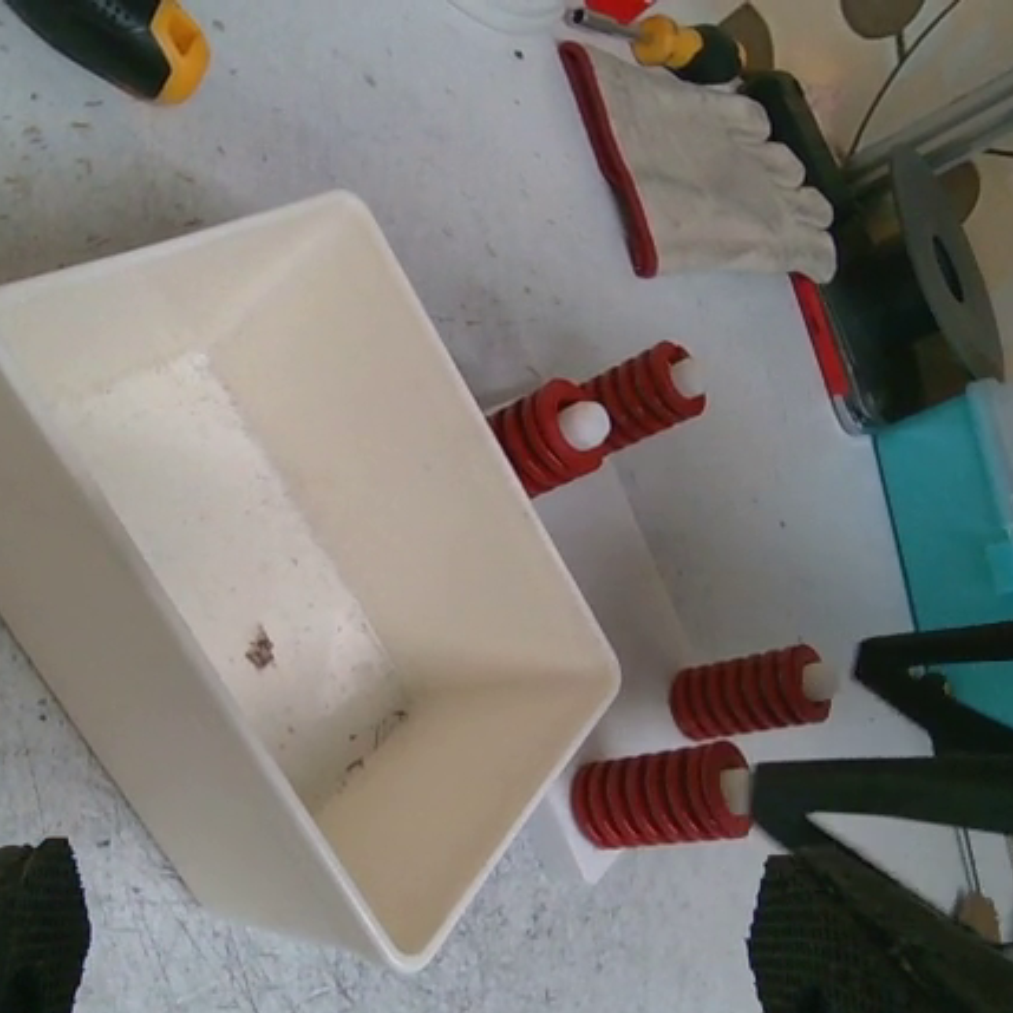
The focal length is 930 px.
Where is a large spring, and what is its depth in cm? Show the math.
Pixel: (641, 395)
Edge pixels: (626, 360), (656, 430)
Size in pixels = √((656 - 626)² + (430 - 360)²) = 76 px
True size ≈ 2.7 cm
Distance from the camera = focal length × true size / size in pixels = 930 × 2.7 / 76 = 33.0 cm
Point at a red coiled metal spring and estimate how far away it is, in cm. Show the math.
Pixel: (641, 801)
Edge pixels: (656, 753), (665, 845)
Size in pixels = √((665 - 656)² + (845 - 753)²) = 92 px
True size ≈ 2.9 cm
Distance from the camera = focal length × true size / size in pixels = 930 × 2.9 / 92 = 29.3 cm
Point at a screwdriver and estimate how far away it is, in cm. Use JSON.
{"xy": [142, 46], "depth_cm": 25.1}
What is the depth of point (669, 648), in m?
0.381
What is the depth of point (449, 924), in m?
0.183
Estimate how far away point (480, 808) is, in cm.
21.4
